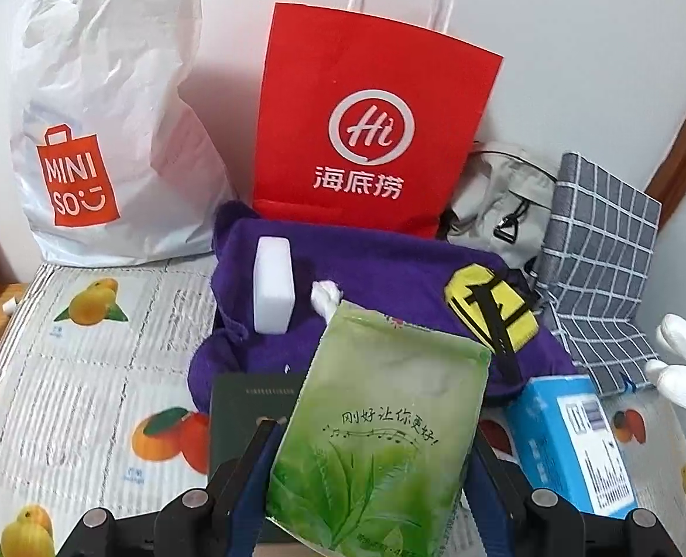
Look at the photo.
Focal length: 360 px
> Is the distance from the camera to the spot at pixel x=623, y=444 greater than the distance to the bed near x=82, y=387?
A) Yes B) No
A
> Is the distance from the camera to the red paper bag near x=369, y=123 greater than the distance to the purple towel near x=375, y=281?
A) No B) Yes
A
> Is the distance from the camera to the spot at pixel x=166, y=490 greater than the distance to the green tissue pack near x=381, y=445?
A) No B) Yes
B
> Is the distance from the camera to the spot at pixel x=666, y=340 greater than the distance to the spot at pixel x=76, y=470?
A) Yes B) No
B
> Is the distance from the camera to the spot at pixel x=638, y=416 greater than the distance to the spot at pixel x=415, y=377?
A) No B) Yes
B
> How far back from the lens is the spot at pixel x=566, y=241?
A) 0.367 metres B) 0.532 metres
A
